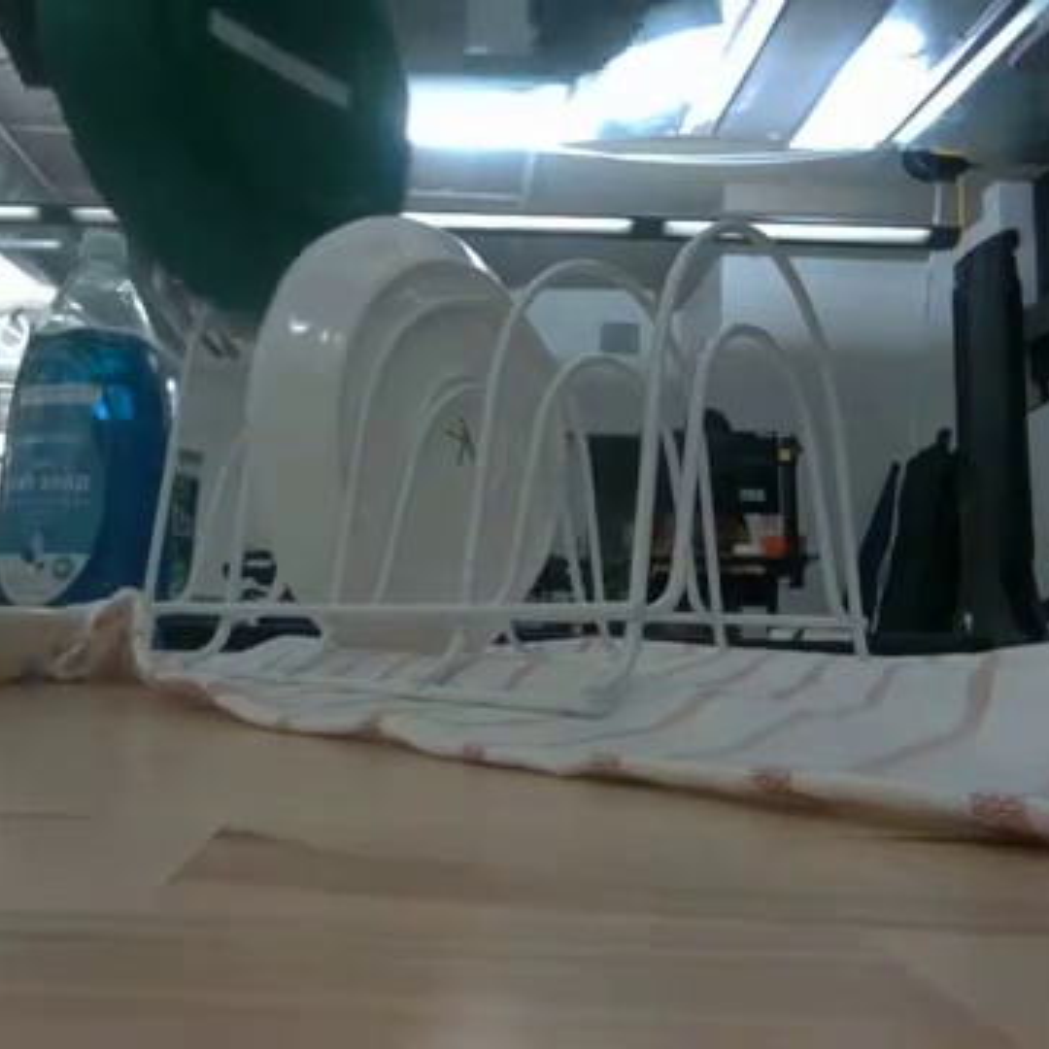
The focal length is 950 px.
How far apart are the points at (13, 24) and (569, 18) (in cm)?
26.6
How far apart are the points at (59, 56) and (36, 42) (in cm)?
1.2
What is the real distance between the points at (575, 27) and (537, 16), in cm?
8.6
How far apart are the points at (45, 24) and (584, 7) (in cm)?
25.5
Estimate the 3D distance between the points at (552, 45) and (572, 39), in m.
0.012
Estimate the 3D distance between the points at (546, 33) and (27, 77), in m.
0.257
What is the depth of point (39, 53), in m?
0.465
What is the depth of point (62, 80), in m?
0.478
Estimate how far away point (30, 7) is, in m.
0.472
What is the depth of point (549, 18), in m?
0.459
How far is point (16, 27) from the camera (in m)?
0.452
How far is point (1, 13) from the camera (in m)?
0.454
